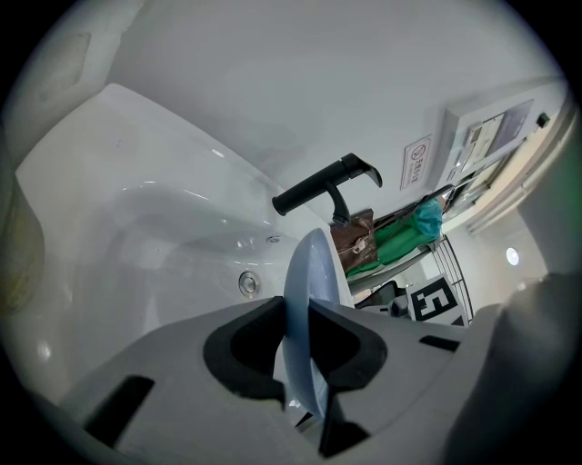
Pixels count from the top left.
The range from the camera to the small round metal fitting at (248, 282) is 28.9 cm.
The range from the camera to the point at (386, 230) is 66.6 cm.
The range from the camera to the point at (378, 321) is 5.9 cm.
The range from the camera to the point at (291, 138) is 24.6 cm.
The range from the camera to the point at (245, 222) is 21.2 cm.
